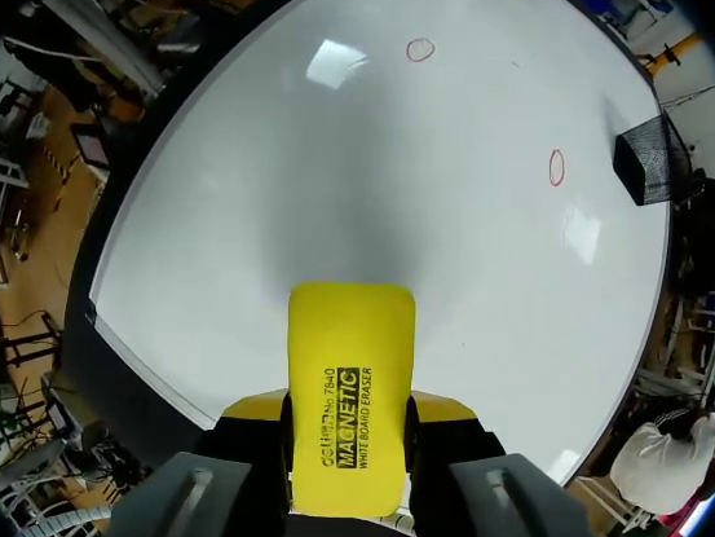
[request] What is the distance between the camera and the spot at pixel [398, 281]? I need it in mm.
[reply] 184mm
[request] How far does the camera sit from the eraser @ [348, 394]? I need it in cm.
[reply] 8.5cm
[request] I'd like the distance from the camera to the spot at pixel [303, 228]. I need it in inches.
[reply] 7.2in
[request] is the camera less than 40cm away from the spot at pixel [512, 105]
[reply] yes
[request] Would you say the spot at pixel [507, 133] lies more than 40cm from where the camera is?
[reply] no
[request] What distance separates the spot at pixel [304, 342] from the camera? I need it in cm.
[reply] 8.8cm
